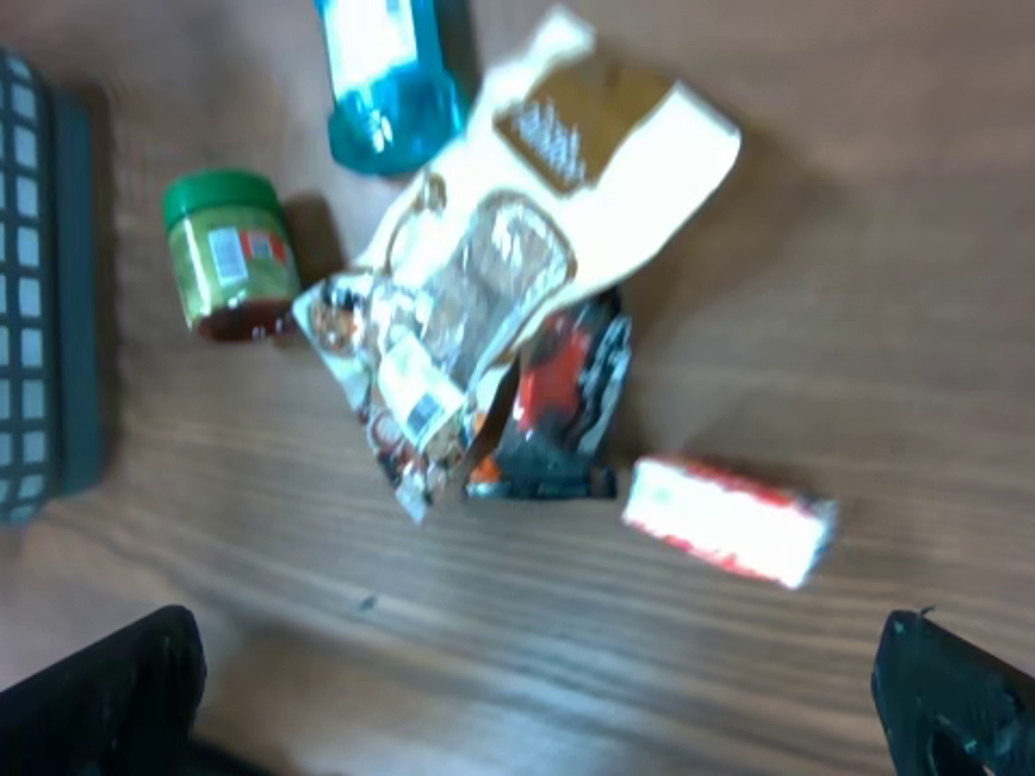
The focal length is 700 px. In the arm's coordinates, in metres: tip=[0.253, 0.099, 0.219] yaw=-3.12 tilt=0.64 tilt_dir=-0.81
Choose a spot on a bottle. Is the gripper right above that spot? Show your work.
Bottle: at (399, 95)
Spot straight below the gripper: (758, 495)
Gap right in the image ≈ -0.182 m
Gap up in the image ≈ 0.190 m
Image right, in the arm's axes = (cos(yaw), sin(yaw)) = (cos(-3.12), sin(-3.12)) = (-1.000, -0.022)
Image up, in the arm's axes = (-sin(yaw), cos(yaw)) = (0.022, -1.000)
Move = gap right * image right + gap up * image up = -0.182 * (-1.000, -0.022) + 0.190 * (0.022, -1.000) = (0.186, -0.186) m
Target = tip + move = (0.253, 0.099) + (0.186, -0.186) = (0.439, -0.087) m
Distance to move = sqrt(0.186^2 + (-0.186)^2) = 0.263 m
Lined up (within 0.02 m)? 0.263 >= 0.02, so no
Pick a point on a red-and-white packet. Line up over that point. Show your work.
Red-and-white packet: at (749, 527)
Spot straight below the gripper: (758, 495)
Gap right in the image ≈ -0.003 m
Gap up in the image ≈ -0.012 m
Image right, in the arm's axes = (cos(yaw), sin(yaw)) = (cos(-3.12), sin(-3.12)) = (-1.000, -0.022)
Image up, in the arm's axes = (-sin(yaw), cos(yaw)) = (0.022, -1.000)
Move = gap right * image right + gap up * image up = -0.003 * (-1.000, -0.022) + (-0.012) * (0.022, -1.000) = (0.003, 0.012) m
Target = tip + move = (0.253, 0.099) + (0.003, 0.012) = (0.256, 0.111) m
Distance to move = sqrt(0.003^2 + 0.012^2) = 0.012 m
Already lined up (within 0.02 m)? 0.012 < 0.02, so yes
